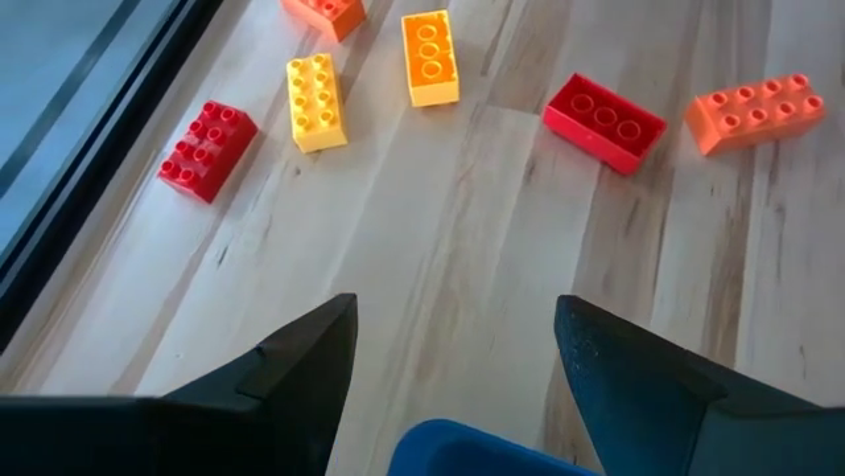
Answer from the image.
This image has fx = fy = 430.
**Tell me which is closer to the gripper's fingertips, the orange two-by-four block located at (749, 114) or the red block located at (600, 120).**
the red block

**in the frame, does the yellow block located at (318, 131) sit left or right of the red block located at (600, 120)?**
left

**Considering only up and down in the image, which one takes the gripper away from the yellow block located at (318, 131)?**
down

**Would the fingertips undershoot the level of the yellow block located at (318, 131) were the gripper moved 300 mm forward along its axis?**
no

